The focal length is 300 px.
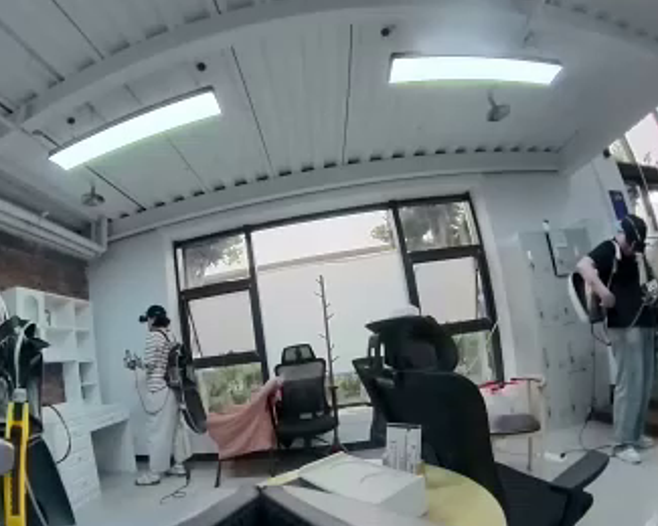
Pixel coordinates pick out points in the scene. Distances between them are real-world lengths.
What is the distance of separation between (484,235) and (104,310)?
459.3 centimetres

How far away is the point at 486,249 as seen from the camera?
11.556 feet

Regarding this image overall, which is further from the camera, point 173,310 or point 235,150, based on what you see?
point 173,310

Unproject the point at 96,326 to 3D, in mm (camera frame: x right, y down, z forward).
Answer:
(-2821, 662, 2995)

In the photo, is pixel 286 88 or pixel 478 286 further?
pixel 478 286

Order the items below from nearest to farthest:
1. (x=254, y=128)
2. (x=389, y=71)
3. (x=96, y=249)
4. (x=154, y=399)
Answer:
(x=389, y=71), (x=154, y=399), (x=254, y=128), (x=96, y=249)

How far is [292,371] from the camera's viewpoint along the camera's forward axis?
2.90 metres

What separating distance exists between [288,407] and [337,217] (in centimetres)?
221.0

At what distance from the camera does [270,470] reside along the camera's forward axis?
7.543ft

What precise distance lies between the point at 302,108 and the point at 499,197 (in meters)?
2.37

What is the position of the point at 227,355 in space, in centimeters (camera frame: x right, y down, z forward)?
(-114.6, 103.7, 325.4)

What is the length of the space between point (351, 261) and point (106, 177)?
2.72 metres

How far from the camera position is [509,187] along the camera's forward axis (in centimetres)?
353.1

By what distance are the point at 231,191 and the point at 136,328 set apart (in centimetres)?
194.1

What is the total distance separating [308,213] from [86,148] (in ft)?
7.89

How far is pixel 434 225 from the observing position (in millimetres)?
3692

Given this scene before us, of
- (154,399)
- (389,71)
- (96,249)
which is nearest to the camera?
(389,71)

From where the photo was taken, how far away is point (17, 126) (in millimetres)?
1381

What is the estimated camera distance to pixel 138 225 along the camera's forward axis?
3254 mm

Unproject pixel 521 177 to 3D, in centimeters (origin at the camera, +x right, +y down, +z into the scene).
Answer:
(226.9, -107.7, 356.7)

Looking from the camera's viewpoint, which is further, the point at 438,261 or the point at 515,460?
the point at 438,261

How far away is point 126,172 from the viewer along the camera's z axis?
2591 mm

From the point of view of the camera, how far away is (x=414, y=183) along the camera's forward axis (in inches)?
138.90
